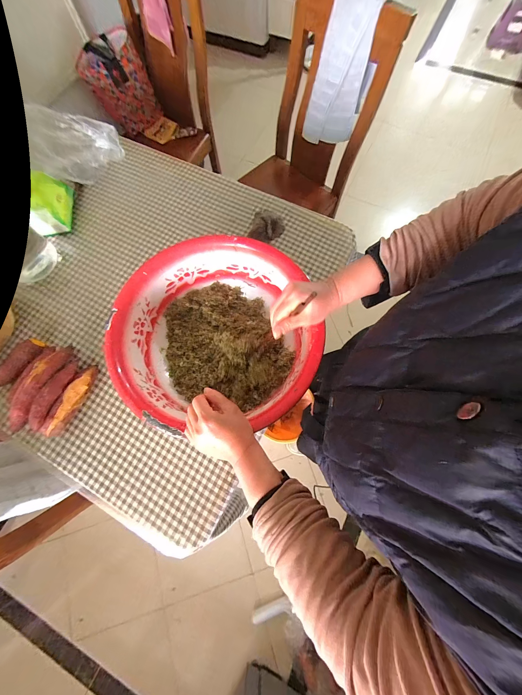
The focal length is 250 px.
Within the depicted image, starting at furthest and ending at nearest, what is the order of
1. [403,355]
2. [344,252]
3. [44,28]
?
1. [44,28]
2. [344,252]
3. [403,355]

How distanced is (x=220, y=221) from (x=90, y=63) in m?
1.05

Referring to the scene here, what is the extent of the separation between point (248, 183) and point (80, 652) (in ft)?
7.53

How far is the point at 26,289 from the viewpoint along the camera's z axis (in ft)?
2.06

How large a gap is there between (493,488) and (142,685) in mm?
1752

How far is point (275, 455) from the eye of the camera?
49.26 inches

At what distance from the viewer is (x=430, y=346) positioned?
0.679 ft

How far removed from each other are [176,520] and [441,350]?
1.747 feet

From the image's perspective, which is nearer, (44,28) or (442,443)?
(442,443)

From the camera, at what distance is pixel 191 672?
105.1 centimetres

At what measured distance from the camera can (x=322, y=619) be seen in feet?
0.73

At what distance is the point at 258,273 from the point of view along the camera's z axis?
1.798ft

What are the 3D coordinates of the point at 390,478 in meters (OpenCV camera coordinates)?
(0.100, 0.101, 0.189)

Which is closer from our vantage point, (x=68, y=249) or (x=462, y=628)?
(x=462, y=628)

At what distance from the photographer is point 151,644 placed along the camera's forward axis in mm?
1134

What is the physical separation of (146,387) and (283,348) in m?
0.29

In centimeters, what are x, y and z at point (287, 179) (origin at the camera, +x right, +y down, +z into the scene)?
(13.2, -85.0, 124.3)

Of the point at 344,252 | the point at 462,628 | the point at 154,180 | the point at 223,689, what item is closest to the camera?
the point at 462,628

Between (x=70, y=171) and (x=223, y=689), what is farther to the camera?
(x=223, y=689)

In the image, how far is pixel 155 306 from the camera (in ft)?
1.78

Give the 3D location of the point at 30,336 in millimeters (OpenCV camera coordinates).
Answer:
(-553, -26, 590)

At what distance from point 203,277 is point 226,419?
1.150 feet

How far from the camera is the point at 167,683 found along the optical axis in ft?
3.53
